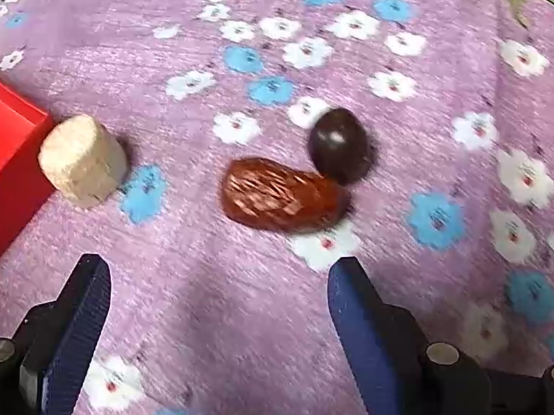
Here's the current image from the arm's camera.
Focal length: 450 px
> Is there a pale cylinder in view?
yes
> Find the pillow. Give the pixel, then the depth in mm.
I can't tell, because I don't see any pillow.
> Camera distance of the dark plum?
I'd say 155 millimeters.
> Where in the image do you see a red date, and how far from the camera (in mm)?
(282,195), 148 millimeters
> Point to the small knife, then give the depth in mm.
No small knife in view, so I can't say.
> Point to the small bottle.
I don't see any small bottle in this image.
